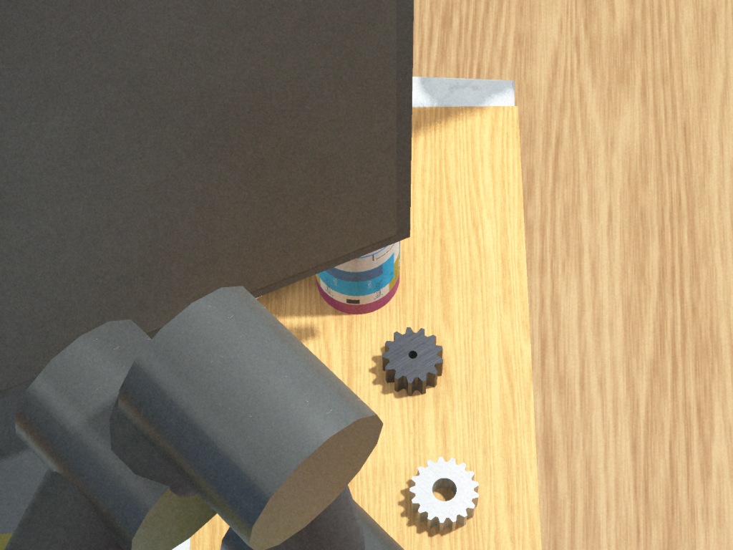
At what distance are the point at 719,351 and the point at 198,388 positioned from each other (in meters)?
1.21

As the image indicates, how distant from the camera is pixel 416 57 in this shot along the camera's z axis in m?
1.89

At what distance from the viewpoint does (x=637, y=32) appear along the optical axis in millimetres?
1901

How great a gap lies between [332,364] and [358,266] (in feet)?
0.27

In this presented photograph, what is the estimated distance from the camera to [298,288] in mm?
1088

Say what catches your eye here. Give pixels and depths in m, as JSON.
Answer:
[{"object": "gear", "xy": [447, 480], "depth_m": 1.012}]

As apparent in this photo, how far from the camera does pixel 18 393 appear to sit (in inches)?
41.26

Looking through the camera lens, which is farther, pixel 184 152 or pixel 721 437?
pixel 721 437

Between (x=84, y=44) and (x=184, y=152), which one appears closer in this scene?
(x=84, y=44)

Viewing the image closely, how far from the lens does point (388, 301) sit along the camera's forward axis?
1.08 meters

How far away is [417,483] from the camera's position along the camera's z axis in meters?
1.01

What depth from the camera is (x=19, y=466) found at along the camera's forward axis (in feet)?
3.37

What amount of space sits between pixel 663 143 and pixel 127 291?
42.41 inches

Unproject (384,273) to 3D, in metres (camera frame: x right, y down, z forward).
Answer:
(0.011, -0.001, 1.039)

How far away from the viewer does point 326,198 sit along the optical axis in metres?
0.88

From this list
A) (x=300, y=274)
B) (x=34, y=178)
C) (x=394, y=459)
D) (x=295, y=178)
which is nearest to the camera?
(x=34, y=178)

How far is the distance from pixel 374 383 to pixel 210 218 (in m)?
0.25

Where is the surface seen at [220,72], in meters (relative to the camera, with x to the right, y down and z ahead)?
(-0.065, -0.090, 0.735)
